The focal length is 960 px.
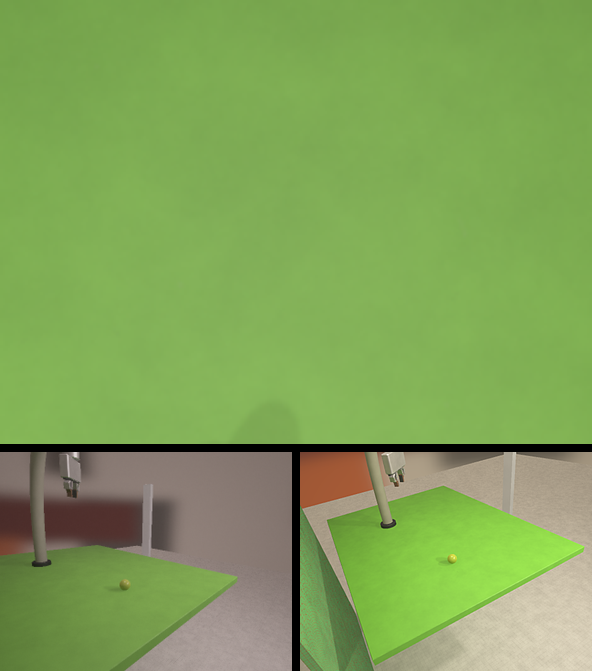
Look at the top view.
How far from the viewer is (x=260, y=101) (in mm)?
459

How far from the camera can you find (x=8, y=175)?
0.462m

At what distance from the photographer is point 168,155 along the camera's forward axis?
46.2 cm

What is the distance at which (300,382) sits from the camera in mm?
482
